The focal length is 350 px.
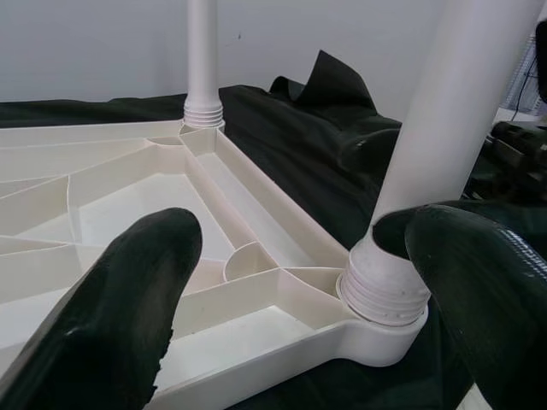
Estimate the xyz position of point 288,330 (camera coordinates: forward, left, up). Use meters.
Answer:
(0.203, -0.007, -0.074)

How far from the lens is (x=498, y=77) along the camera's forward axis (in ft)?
0.47

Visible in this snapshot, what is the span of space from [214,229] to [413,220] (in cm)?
20.0

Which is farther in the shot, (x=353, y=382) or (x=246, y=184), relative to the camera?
(x=246, y=184)

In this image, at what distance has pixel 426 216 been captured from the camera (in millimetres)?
94

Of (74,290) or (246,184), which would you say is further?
(246,184)

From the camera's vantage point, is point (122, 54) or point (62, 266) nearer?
point (62, 266)

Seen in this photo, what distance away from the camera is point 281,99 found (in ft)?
1.90

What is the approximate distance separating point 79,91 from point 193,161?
27.1cm

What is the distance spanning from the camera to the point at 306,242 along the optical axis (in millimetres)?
269

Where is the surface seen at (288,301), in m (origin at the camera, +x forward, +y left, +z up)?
(0.211, -0.008, -0.059)

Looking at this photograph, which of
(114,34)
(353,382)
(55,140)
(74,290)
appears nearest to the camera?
(74,290)

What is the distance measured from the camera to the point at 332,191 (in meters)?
0.38

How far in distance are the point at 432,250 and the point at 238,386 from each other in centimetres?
12.1

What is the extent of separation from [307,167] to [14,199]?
29.2cm

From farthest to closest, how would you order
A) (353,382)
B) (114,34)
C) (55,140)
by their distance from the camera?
(114,34), (55,140), (353,382)

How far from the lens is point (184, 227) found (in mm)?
92

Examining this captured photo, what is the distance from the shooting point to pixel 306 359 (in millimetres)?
185

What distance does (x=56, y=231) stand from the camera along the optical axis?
250 millimetres

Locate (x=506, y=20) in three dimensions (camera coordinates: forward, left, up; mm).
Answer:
(132, -88, 70)

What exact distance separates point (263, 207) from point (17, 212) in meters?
0.18

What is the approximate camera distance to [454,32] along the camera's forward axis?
0.14m

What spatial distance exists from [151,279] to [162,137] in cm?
31.0
